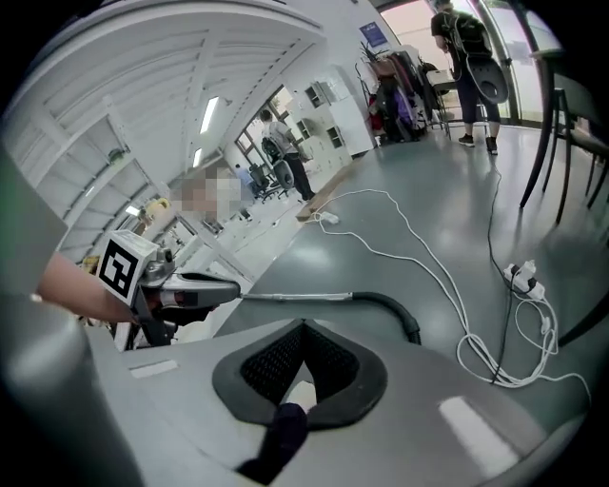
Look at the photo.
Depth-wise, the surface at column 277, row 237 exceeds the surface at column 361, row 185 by 0.85 meters.
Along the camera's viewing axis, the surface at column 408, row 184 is 0.93 meters out.
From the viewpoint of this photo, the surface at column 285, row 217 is 2.58 meters away.
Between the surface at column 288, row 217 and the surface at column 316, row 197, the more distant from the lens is the surface at column 288, row 217.
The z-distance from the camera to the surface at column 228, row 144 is 4.94 meters.
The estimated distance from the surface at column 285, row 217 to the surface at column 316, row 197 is 0.72 meters.
